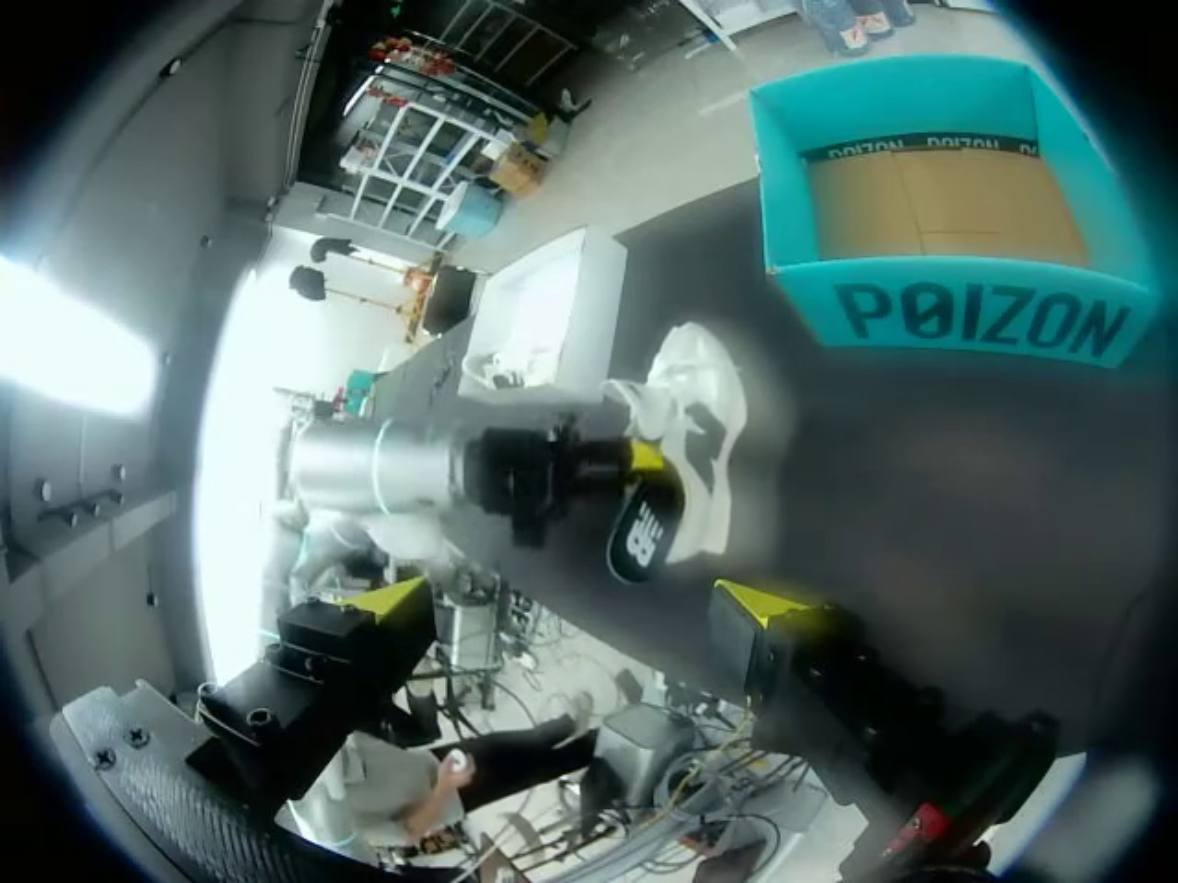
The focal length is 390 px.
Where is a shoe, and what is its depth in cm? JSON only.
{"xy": [689, 409], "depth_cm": 41.5}
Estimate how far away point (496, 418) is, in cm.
89.7
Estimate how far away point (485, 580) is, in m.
2.114
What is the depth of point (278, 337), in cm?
338.4
